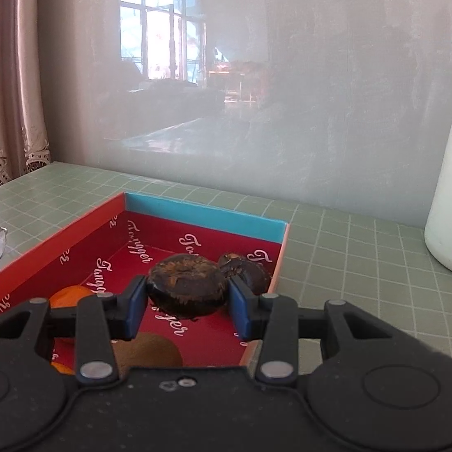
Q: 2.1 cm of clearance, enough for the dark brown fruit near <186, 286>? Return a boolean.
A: false
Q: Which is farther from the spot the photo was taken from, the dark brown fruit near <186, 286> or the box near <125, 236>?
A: the box
